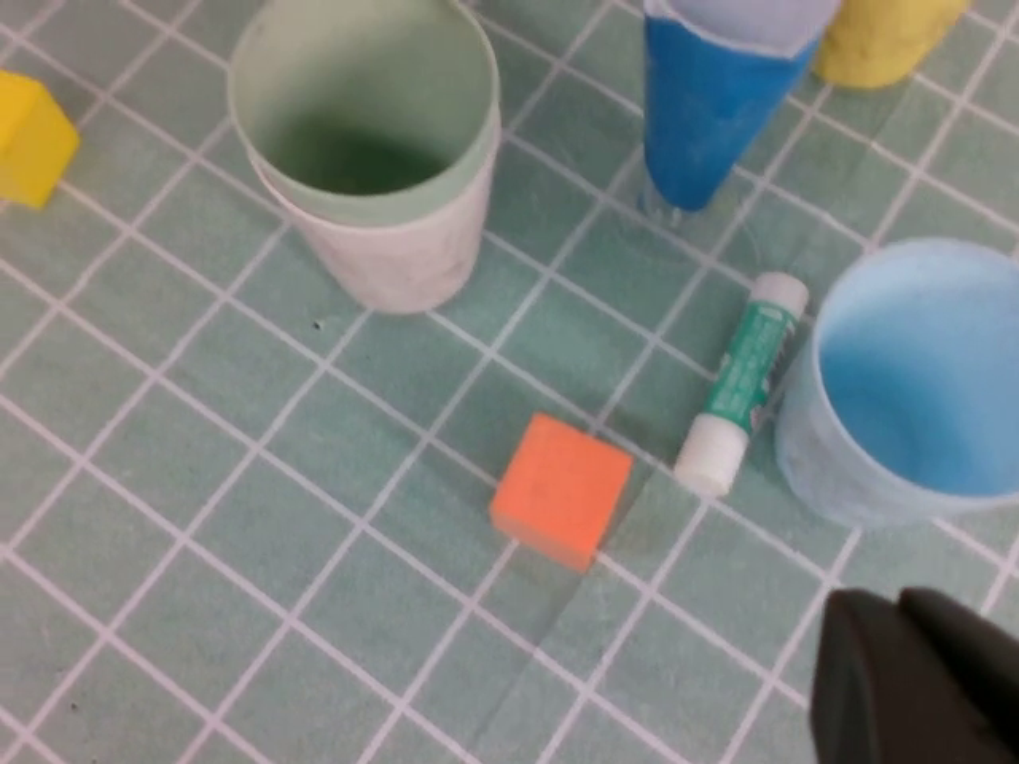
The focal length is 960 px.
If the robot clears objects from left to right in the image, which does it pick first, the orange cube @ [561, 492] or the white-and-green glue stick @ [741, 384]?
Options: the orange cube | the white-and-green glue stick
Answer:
the orange cube
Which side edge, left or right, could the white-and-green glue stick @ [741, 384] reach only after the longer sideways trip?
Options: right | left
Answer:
left
